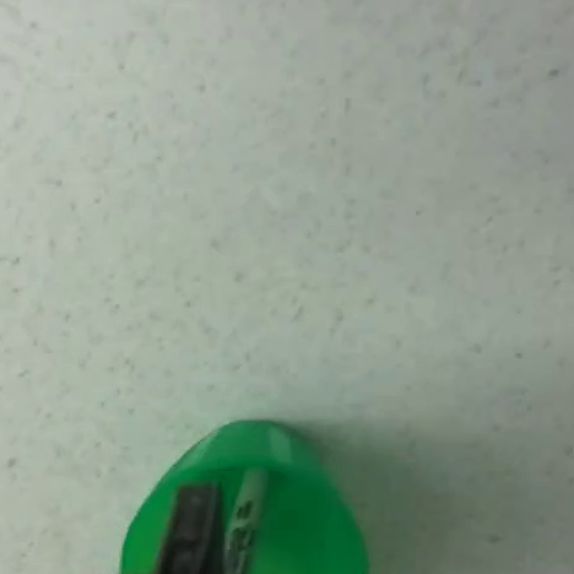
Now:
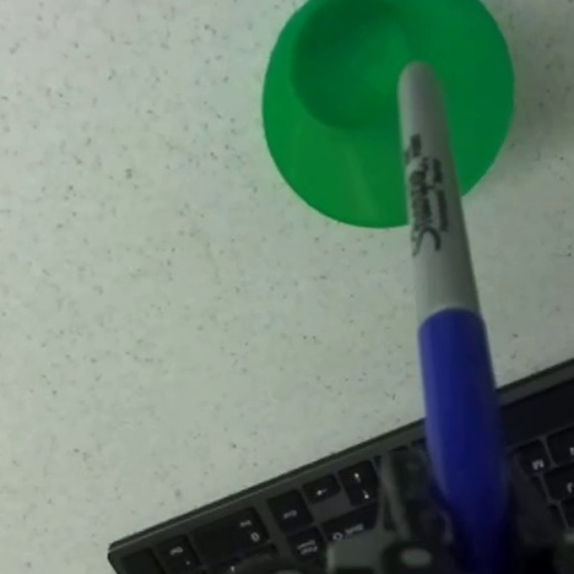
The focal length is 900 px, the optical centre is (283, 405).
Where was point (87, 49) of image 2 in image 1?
[8, 345]
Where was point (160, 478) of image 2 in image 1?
out of view
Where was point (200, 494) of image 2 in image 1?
out of view
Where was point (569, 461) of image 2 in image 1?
out of view
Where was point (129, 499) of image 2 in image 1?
out of view
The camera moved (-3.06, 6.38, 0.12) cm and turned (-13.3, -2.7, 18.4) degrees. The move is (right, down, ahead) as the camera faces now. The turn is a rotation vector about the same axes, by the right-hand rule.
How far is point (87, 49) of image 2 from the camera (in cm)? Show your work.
Match in image 1: (8, 345)
Lens distortion: small
Without the rotation = (8, 345) rotated by (13.3, 2.7, -18.4) degrees = (7, 221)
Parallax in y = 221 - 49 = 172 px
Pixels from centre = 221 - 405 = -184 px
Depth = (focal length × move down - pixels from centre × move ahead) / parallax = (900 × 6.38 - (-184) × 0.12) / 172 = (5742 - (-22.08)) / 172 = 5764.08 / 172 = 33.5 cm
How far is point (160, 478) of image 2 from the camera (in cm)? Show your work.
Match in image 1: out of view, so can't triangulate
Depth by eye ≈ 43.2 cm
